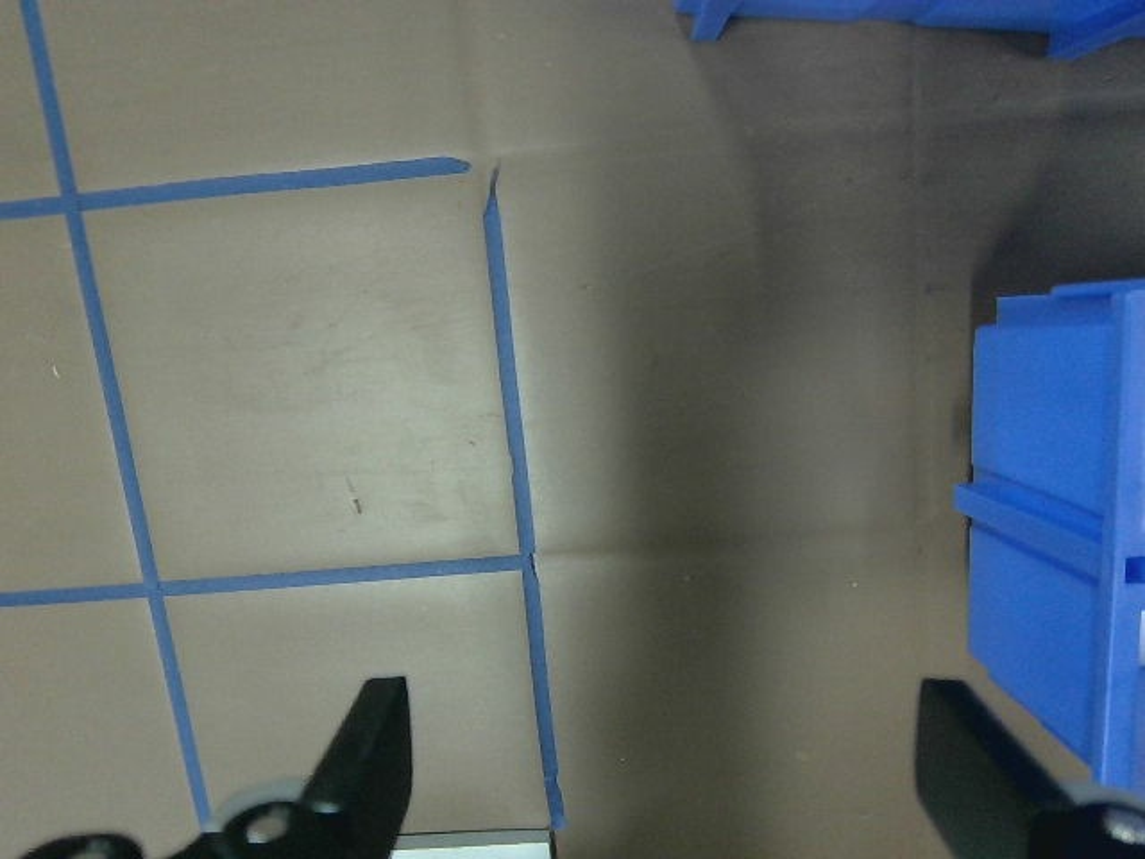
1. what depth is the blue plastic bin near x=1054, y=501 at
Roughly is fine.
368 millimetres
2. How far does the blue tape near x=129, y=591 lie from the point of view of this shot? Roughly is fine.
525 millimetres
